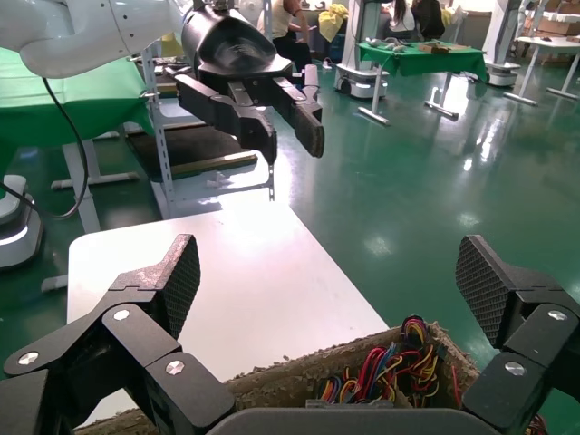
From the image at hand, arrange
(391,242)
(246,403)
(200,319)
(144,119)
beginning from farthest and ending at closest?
(391,242)
(144,119)
(200,319)
(246,403)

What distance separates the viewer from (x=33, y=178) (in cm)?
284.5

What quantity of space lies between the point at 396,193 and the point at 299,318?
2111 mm

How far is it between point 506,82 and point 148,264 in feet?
18.418

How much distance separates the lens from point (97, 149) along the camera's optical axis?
327.4 cm

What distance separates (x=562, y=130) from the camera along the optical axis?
149.30 inches

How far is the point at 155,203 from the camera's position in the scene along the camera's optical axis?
259.2cm

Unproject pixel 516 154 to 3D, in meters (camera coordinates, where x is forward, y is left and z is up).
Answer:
(3.317, -1.940, 0.539)

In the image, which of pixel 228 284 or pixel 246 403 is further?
pixel 228 284

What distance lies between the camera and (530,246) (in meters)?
2.274

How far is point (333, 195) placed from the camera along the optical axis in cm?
273.3

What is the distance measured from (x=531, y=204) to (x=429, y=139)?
118.2 centimetres

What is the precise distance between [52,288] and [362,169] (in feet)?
7.161

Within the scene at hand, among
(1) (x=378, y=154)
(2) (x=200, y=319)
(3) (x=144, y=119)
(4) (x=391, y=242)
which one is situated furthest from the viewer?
(1) (x=378, y=154)

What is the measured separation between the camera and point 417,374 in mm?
390

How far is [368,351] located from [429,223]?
219.6cm

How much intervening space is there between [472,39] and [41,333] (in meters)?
5.567

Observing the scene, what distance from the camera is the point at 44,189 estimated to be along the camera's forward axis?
2.710m

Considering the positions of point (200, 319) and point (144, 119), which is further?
point (144, 119)

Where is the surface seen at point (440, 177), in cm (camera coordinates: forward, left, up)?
(297.6, -115.1, 30.6)

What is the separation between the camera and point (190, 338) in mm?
772

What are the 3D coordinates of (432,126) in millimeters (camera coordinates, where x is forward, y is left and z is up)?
(3842, -1405, 894)

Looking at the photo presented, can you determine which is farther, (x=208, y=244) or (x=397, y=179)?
(x=397, y=179)
